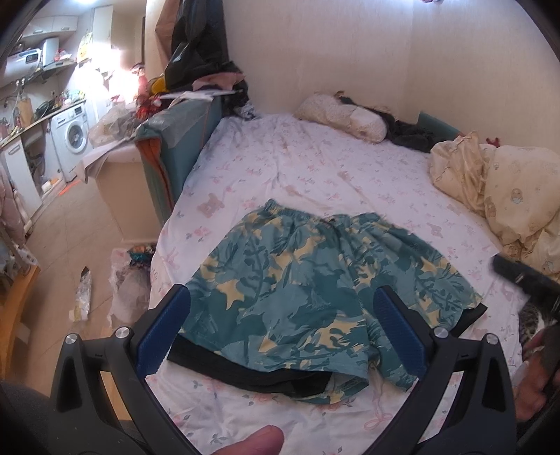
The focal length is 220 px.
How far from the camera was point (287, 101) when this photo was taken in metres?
1.368

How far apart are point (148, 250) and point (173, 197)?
1.257ft

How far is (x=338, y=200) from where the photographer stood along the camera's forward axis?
56.2 cm

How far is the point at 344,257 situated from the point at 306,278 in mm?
89

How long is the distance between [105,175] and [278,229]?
2.210ft

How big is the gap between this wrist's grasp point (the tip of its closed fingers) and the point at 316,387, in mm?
193

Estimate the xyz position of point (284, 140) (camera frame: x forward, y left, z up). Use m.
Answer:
(0.904, -0.012, 0.376)

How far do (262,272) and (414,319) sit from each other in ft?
0.986

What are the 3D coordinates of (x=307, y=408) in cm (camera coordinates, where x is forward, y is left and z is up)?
(19.8, -3.3, -23.2)

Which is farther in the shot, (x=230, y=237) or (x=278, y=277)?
(x=230, y=237)

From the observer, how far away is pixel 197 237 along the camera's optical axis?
0.416m

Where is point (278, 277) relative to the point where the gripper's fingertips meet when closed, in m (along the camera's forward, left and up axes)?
(0.233, 0.004, -0.053)

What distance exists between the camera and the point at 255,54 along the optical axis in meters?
1.099

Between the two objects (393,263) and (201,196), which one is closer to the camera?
(393,263)

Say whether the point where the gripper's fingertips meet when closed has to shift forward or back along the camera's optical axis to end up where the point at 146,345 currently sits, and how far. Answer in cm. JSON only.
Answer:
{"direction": "back", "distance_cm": 7.0}

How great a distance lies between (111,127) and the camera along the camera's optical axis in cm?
53.3

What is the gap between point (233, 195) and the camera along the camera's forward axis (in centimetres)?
52.4

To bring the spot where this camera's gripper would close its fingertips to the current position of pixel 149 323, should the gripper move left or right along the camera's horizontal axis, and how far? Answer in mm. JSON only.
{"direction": "left", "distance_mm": 55}

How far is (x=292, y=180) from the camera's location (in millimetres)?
619

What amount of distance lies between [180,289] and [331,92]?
1.677 metres

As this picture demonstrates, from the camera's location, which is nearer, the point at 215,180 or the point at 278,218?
the point at 278,218

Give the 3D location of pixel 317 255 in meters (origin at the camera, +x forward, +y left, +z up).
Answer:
(0.392, -0.067, -0.056)

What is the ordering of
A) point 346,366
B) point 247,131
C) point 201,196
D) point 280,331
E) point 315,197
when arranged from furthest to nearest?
point 247,131 → point 315,197 → point 201,196 → point 280,331 → point 346,366

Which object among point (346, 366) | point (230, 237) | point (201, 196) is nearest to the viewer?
point (346, 366)

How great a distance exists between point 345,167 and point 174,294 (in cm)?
73.4

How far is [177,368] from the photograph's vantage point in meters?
0.213

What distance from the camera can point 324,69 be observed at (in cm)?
123.4
